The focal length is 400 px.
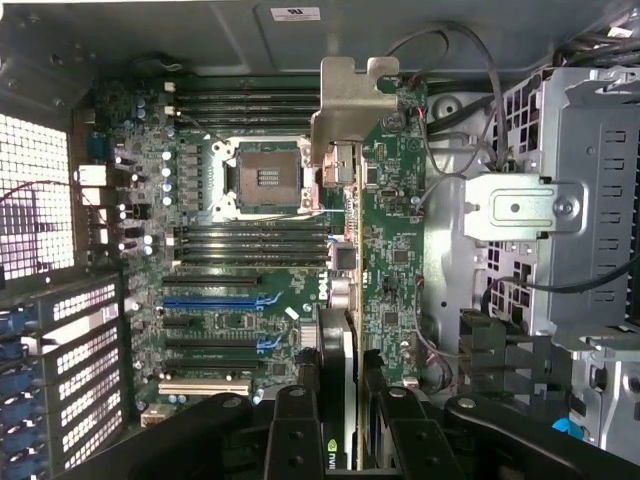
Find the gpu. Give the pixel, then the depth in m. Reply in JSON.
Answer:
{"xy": [348, 300], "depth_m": 0.156}

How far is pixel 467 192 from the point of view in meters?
0.281

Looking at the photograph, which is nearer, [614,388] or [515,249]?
[614,388]

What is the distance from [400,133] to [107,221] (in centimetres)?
27.8

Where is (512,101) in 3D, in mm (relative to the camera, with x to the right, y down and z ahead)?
(161, -119, 324)

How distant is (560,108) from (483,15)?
0.090 metres

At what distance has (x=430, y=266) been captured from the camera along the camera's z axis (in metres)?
0.381

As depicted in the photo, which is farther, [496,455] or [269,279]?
[269,279]

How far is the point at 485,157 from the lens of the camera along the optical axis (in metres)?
0.363

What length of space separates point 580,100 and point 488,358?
19.1 centimetres

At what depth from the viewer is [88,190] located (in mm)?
340

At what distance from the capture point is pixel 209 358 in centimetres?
38.0

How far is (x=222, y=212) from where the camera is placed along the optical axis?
0.365 metres

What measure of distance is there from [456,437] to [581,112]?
0.275 meters

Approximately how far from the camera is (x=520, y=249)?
12.08 inches

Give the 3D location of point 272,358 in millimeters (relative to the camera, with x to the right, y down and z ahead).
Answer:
(-45, 109, 378)

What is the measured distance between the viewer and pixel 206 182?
36.2 centimetres

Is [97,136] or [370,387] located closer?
[370,387]
